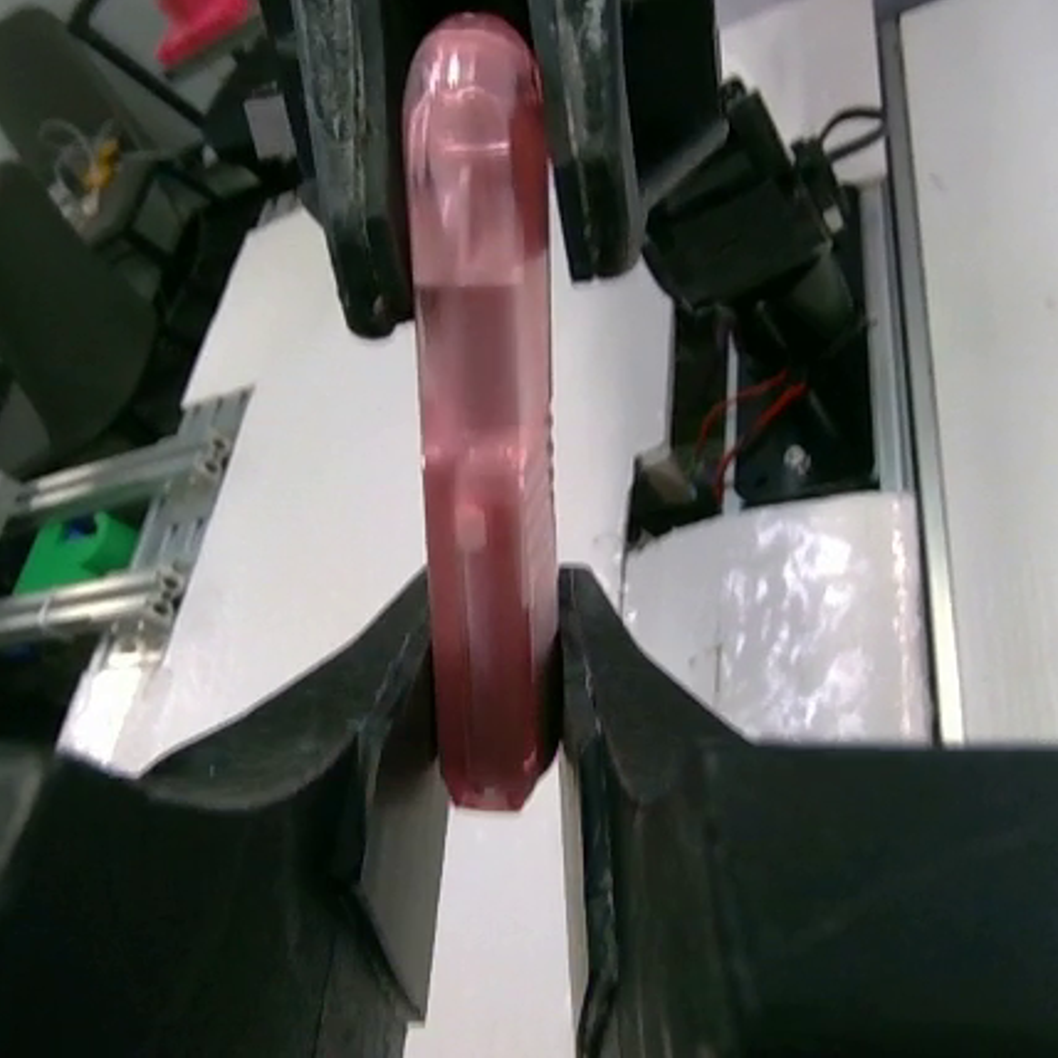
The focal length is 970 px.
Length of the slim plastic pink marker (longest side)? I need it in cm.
About 8.4cm
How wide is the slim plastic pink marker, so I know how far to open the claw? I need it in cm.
About 1.3cm
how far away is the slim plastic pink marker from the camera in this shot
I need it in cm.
About 8.8cm
